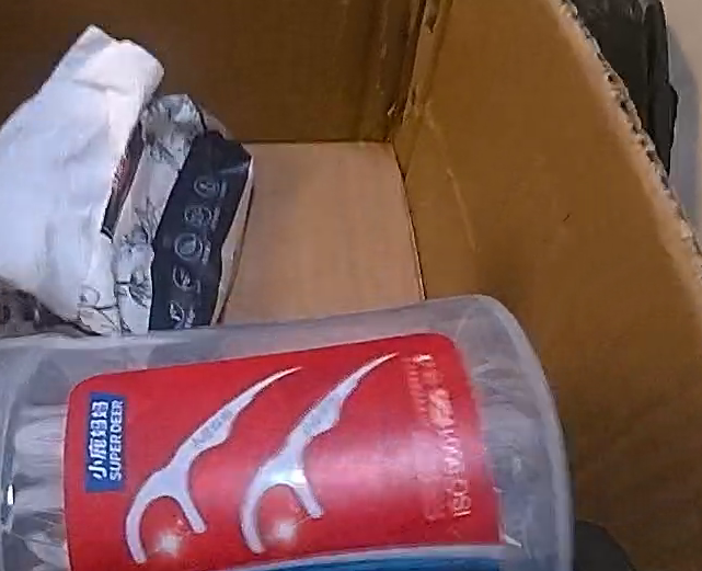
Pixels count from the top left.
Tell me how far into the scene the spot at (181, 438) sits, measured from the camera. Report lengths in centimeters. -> 7.7 centimeters
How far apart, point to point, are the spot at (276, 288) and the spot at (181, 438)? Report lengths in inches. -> 7.7 inches
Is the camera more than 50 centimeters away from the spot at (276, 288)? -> no
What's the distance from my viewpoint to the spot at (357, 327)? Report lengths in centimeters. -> 9.4 centimeters
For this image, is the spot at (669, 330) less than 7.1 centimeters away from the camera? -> no
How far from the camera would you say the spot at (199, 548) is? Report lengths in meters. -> 0.072 meters
